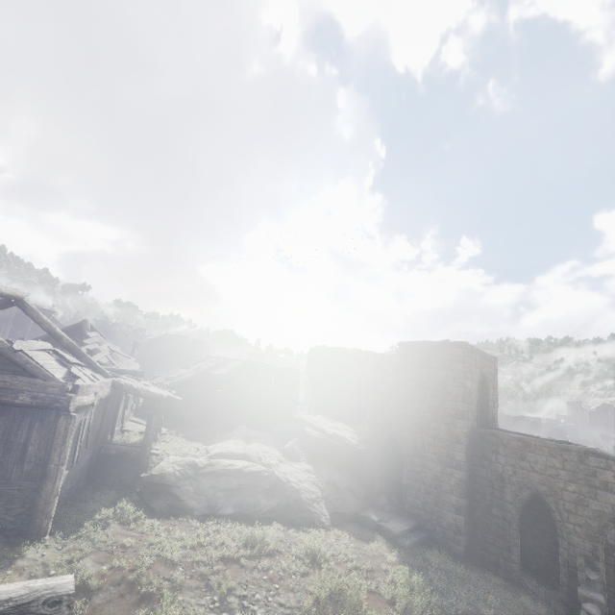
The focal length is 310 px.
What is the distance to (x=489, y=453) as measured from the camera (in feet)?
52.4

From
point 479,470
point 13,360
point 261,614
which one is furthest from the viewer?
point 479,470

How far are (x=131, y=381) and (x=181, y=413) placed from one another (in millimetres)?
11079

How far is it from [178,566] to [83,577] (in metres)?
2.40

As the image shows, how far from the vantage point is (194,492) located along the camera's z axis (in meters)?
13.4

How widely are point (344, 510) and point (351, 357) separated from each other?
17.5 meters

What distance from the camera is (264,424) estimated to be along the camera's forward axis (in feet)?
94.5

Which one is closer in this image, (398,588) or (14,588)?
(14,588)

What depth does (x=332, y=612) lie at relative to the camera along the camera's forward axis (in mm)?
8883

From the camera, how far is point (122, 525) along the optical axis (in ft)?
35.2

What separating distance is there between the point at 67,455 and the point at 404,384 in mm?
16437

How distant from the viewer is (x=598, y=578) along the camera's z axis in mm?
12180

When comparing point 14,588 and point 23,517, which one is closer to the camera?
point 14,588

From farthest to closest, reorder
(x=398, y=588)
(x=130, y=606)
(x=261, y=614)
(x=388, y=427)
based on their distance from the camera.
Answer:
1. (x=388, y=427)
2. (x=398, y=588)
3. (x=261, y=614)
4. (x=130, y=606)

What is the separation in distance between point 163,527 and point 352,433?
13.4 m

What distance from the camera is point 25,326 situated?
141ft

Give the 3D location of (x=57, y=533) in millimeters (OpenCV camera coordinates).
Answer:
(-7422, 6710, 9117)

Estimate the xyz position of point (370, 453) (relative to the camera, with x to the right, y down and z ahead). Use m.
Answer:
(3.97, 9.17, 19.38)

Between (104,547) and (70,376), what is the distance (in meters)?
5.64

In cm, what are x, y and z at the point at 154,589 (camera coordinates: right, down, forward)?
(-403, 742, 809)

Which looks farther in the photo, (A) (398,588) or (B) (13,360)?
(A) (398,588)

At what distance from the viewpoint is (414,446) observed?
693 inches

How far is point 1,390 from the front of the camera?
9.27 m
